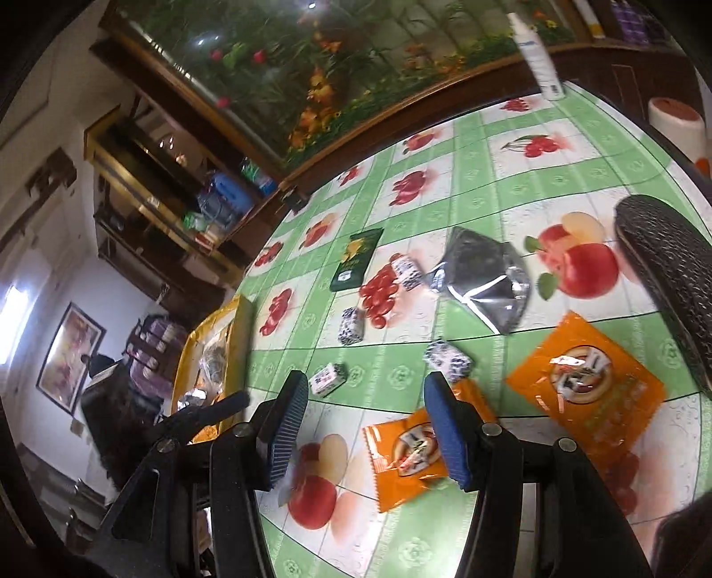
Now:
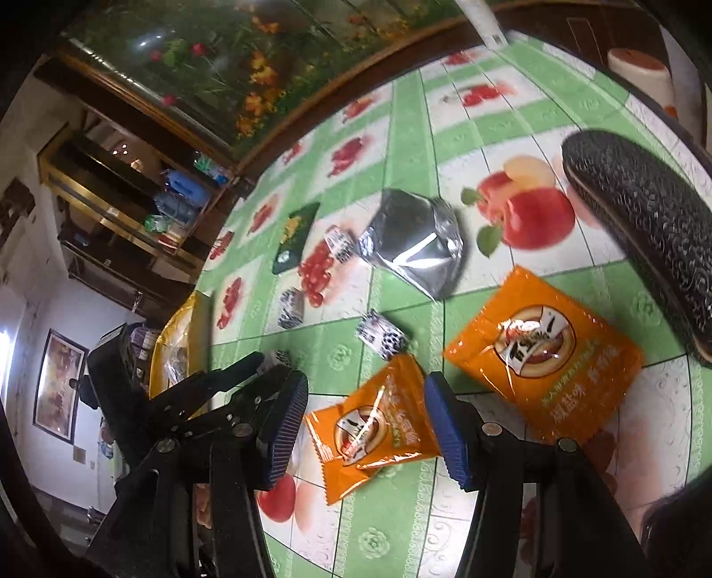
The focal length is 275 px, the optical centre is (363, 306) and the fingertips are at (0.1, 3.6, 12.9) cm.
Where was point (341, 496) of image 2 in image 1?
[394, 505]
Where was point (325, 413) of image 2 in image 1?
[388, 426]
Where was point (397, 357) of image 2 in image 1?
[462, 381]
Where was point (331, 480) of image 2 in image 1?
[384, 490]
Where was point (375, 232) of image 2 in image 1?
[447, 267]
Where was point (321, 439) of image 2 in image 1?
[379, 450]
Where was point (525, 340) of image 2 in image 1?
[575, 373]
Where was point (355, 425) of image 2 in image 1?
[415, 440]
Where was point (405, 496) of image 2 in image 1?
[455, 507]
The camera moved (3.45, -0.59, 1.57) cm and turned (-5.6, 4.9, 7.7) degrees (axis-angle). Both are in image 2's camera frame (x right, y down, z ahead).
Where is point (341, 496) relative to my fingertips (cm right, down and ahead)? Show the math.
In image 1: (394, 505)
Lens distortion: too large to triangulate
Estimated depth: about 13.0 cm
Right of the camera: about -1.2 cm
Down from the camera: about 10.9 cm
Offset = (right, down, depth) - fingertips = (-1.2, 10.9, 13.0) - (0.1, 3.6, 12.9) = (-1.3, 7.3, 0.1) cm
Between the fingers? no
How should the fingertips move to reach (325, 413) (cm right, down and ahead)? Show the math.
In image 1: (388, 426)
Lens distortion: too large to triangulate
Estimated depth: about 16.1 cm
Right of the camera: about -2.3 cm
Down from the camera: about 6.7 cm
Offset = (right, down, depth) - fingertips = (-2.3, 6.7, 16.1) - (0.1, 3.6, 12.9) = (-2.4, 3.1, 3.2) cm
Between the fingers? no
